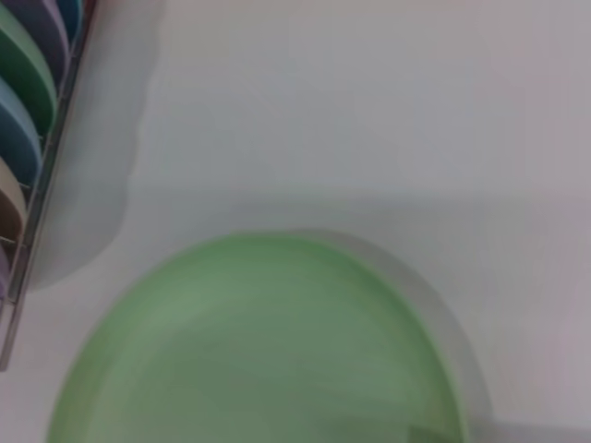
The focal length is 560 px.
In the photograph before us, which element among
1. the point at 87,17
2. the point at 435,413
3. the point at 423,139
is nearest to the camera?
the point at 435,413

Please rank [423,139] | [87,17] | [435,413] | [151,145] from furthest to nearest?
[87,17] > [151,145] > [423,139] > [435,413]

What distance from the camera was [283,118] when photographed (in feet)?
1.039

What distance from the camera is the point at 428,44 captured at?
0.976ft

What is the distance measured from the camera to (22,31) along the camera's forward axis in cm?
31.6

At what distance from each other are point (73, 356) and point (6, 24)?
7.27 inches

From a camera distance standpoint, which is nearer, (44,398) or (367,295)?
(367,295)

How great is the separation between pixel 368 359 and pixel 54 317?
0.628 feet

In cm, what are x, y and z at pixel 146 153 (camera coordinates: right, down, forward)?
(-9.6, -4.3, 34.8)

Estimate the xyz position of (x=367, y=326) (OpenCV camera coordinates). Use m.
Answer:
(0.029, 0.046, 0.248)

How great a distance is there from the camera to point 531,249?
9.35 inches

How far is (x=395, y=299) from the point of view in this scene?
0.244 m

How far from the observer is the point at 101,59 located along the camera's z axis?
0.400m

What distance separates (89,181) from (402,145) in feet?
0.662

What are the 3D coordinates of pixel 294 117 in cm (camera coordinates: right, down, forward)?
(-0.4, -5.9, 31.4)

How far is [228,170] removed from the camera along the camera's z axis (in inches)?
12.51

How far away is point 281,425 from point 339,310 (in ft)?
0.184

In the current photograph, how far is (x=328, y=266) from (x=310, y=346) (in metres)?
0.038

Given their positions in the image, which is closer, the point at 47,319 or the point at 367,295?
the point at 367,295

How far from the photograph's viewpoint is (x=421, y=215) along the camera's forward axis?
26.2 cm

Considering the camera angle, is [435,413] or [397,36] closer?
[435,413]

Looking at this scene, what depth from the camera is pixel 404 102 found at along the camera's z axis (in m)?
0.289

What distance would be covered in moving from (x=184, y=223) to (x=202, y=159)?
4.1 centimetres
